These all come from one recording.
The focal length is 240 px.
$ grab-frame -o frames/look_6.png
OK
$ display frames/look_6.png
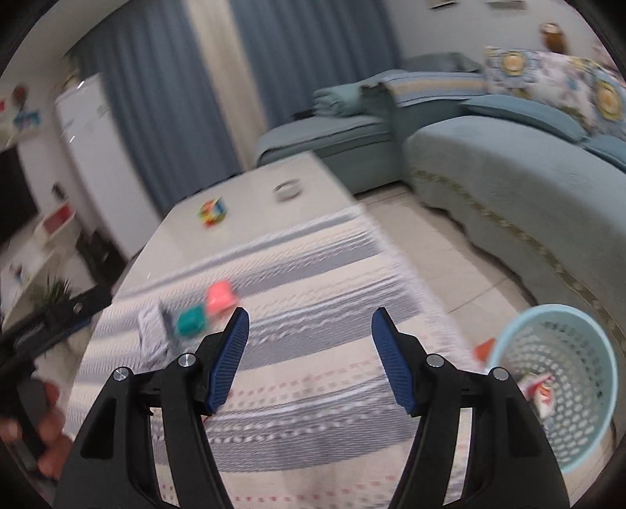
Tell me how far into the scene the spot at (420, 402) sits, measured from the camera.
5.6 cm

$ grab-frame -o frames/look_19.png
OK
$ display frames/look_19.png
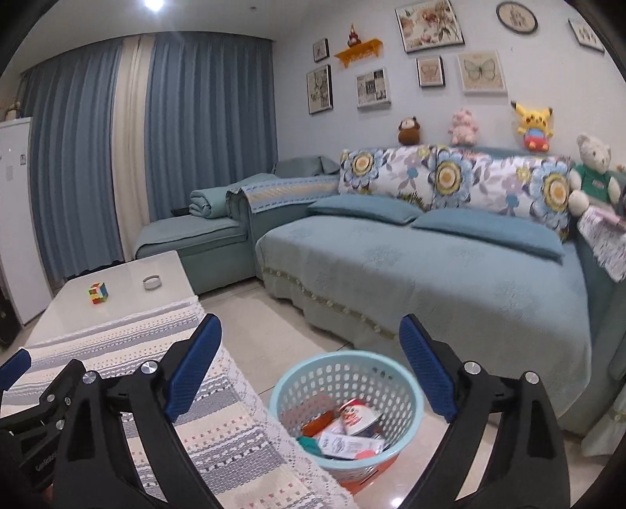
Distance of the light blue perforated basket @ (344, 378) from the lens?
48.6 cm

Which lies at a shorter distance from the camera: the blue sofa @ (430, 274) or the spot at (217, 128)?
The blue sofa @ (430, 274)

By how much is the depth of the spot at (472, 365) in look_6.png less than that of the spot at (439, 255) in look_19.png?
51.8 cm

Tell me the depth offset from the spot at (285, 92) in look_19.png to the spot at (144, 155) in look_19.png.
-48.9 cm

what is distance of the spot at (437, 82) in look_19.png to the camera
105.0 cm

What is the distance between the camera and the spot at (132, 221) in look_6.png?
159.3 cm

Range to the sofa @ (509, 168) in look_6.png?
47.7 cm

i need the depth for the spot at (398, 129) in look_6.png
100.2 cm

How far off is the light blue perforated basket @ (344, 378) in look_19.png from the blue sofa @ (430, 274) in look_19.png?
36.3 cm

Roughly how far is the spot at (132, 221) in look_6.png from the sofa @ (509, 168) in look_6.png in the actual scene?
234.3 cm

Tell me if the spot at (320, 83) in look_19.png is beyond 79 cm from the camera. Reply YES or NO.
YES

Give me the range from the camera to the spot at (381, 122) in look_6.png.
106.6 cm

